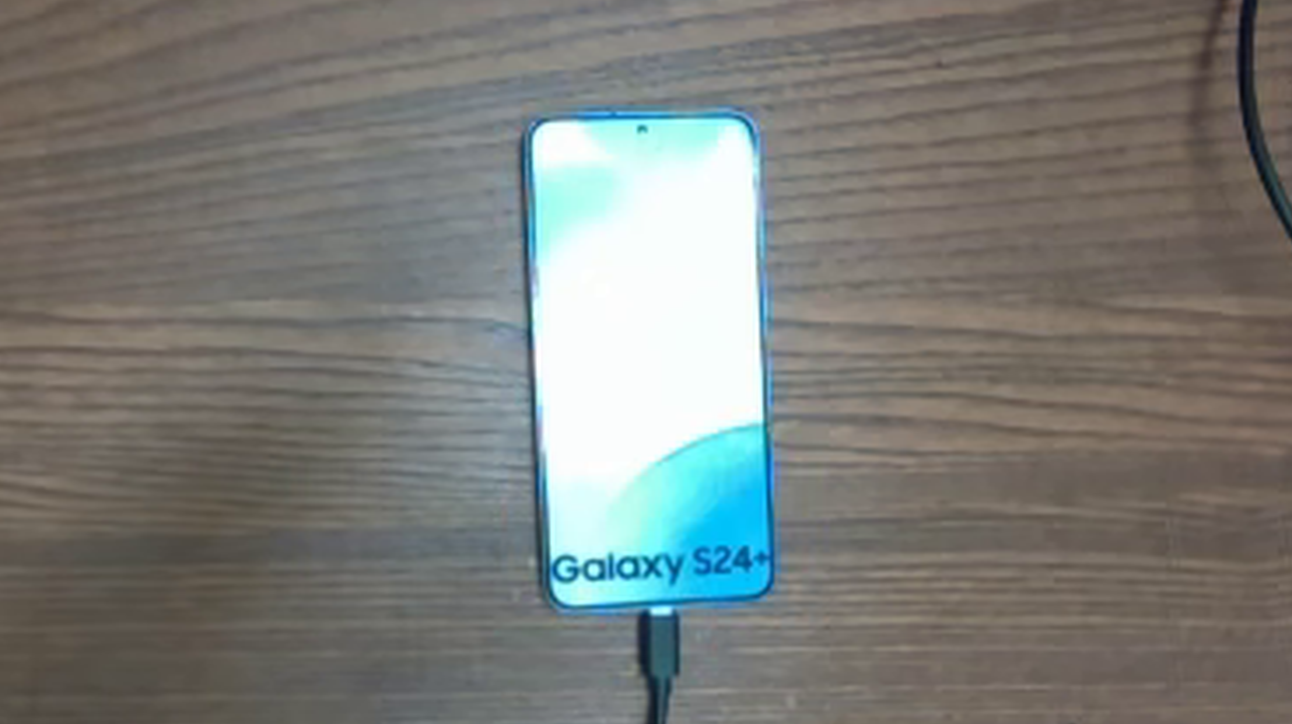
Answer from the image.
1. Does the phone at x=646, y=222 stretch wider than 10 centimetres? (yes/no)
No.
